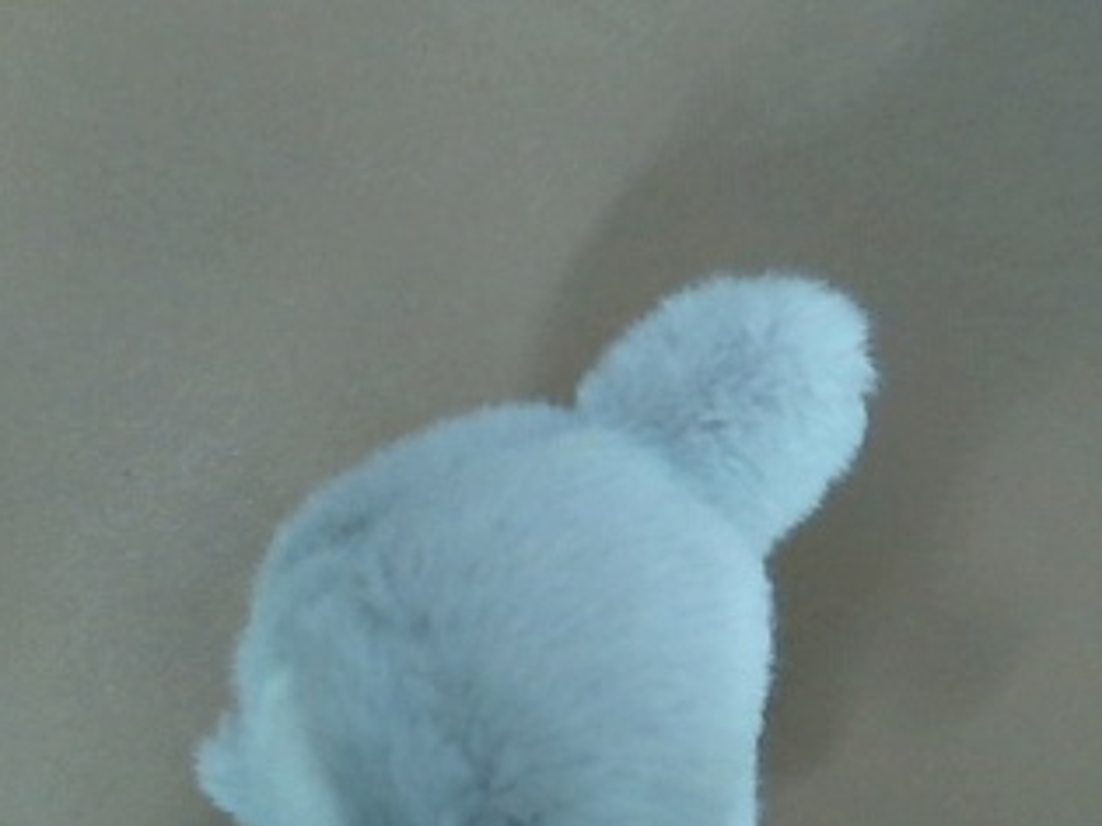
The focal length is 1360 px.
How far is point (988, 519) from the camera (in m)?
0.244
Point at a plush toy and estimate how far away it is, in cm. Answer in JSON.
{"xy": [484, 747], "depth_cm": 12.3}
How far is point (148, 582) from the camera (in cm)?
25.4
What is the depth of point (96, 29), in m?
0.237
